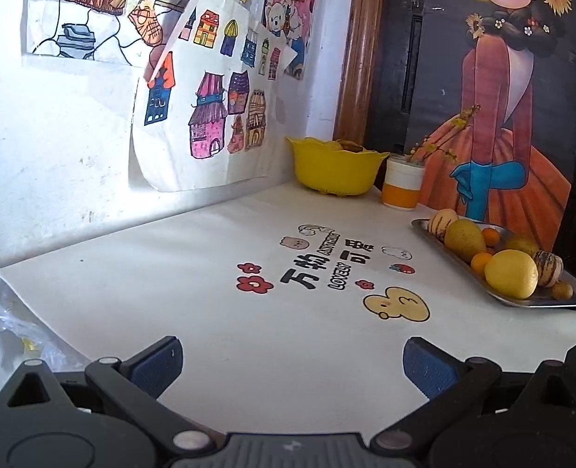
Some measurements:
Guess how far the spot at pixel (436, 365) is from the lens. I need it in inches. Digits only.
4.2
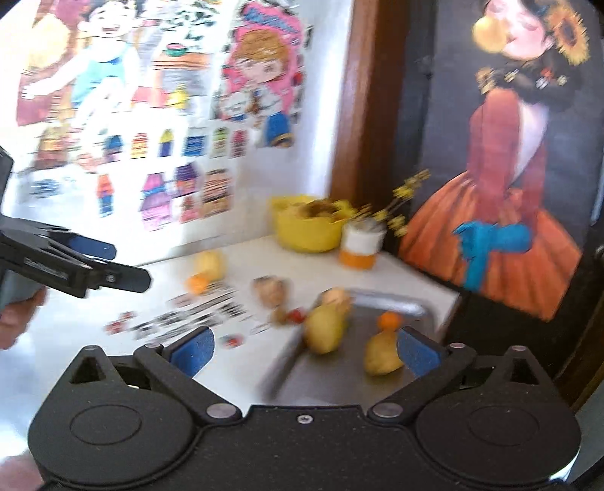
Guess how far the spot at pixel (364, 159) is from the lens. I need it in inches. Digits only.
28.7
